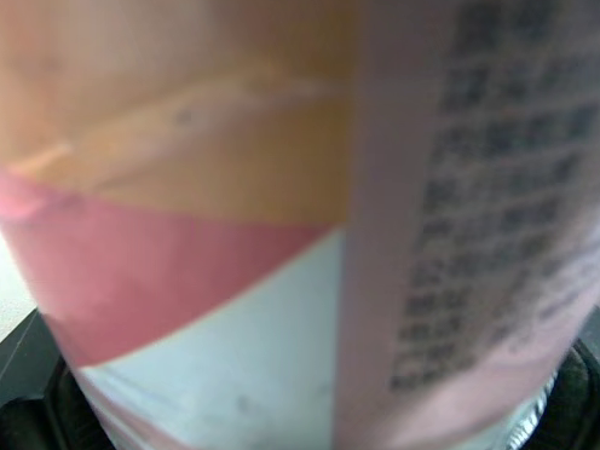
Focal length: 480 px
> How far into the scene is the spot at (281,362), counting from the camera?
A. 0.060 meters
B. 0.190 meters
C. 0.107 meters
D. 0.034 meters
A.
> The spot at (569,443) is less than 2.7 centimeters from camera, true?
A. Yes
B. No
B.
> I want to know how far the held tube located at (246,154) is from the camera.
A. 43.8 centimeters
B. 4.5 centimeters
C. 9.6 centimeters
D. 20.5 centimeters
B.
